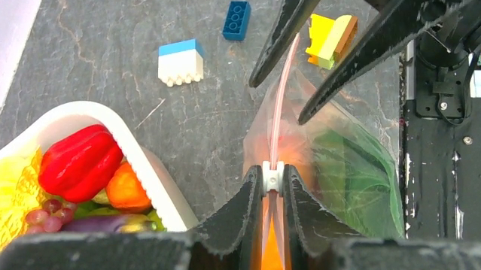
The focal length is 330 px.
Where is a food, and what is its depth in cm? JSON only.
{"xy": [83, 158], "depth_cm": 36.9}
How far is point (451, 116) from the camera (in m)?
0.430
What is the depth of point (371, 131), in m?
0.454
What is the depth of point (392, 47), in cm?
13.2
